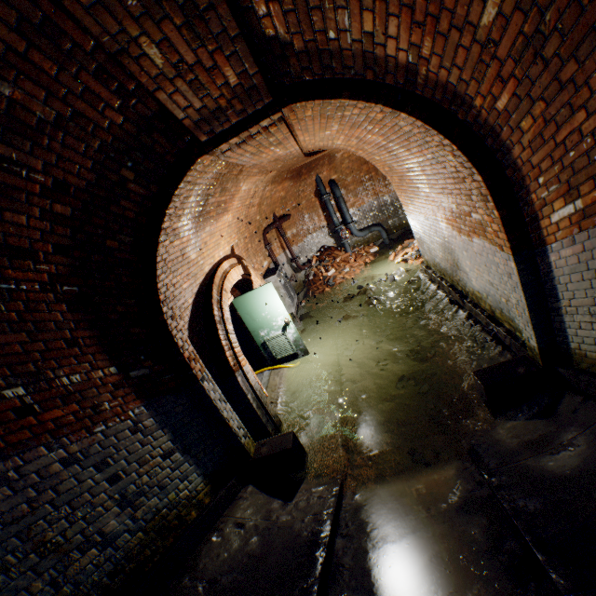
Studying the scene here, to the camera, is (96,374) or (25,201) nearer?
(25,201)

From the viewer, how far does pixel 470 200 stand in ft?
13.1

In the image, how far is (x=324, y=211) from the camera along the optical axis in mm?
12359

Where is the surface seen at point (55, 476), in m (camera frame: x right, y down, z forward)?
(-1.92, 1.41, 2.35)

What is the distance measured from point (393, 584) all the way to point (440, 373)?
3.63 meters

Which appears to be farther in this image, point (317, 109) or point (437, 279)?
point (437, 279)

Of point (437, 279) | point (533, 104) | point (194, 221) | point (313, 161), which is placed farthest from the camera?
point (313, 161)

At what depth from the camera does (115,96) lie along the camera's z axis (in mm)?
2285

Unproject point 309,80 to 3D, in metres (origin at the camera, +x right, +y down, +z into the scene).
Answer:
(0.11, -2.02, 2.77)

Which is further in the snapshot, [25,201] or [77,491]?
[77,491]

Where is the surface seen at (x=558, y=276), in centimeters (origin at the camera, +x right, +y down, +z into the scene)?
(263, -22, 301)

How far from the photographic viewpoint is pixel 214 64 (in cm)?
228

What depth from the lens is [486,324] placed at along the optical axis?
5.35 m

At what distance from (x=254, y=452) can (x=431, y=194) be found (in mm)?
5318

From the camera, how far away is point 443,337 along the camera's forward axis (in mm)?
6129

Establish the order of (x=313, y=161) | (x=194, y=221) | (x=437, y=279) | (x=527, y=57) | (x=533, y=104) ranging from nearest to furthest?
(x=527, y=57)
(x=533, y=104)
(x=194, y=221)
(x=437, y=279)
(x=313, y=161)

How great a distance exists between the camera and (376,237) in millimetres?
13047

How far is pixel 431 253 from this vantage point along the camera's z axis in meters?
7.37

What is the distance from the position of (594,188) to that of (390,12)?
1.92 metres

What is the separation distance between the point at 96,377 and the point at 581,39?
4.42 m

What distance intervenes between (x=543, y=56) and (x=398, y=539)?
13.0ft

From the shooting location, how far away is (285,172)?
9.63m

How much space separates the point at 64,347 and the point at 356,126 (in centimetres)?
447
